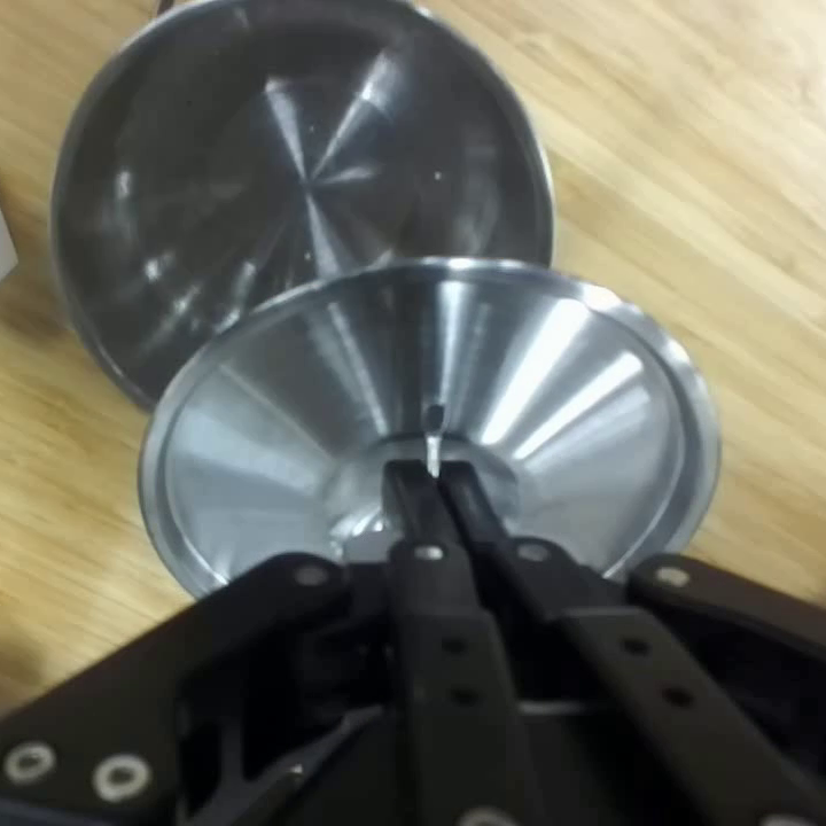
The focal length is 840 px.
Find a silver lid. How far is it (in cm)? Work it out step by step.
Position in the image: (264, 447)
Edge pixels: (147, 437), (712, 407)
Size in pixels = sqrt((712 - 147)^2 + (437 - 407)^2) = 566 px
Physical size ≈ 11.3 cm
Depth = focal length * physical size / size in pixels = 840 * 11.3 / 566 = 16.8 cm
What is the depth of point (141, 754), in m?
0.087
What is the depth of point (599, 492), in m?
0.173
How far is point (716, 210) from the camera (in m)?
0.243
